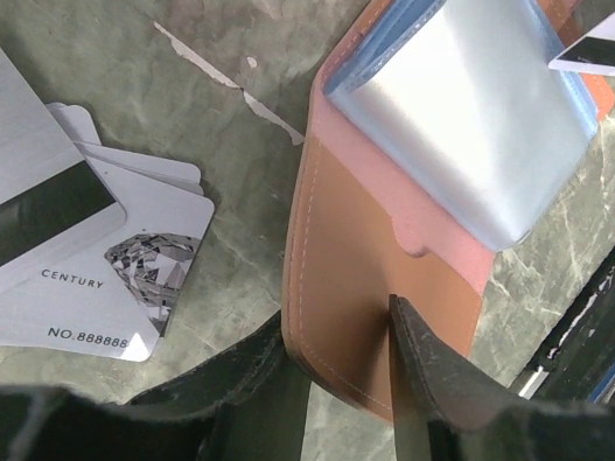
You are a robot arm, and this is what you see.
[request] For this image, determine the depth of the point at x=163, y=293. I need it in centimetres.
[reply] 15.2 centimetres
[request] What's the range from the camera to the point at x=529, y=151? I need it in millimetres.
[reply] 167 millimetres
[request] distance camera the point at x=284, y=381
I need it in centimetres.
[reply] 9.7 centimetres
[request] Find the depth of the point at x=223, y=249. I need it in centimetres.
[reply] 15.9 centimetres
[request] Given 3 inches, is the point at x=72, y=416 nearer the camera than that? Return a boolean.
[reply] True
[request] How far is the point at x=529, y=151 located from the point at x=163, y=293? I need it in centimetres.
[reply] 12.7 centimetres
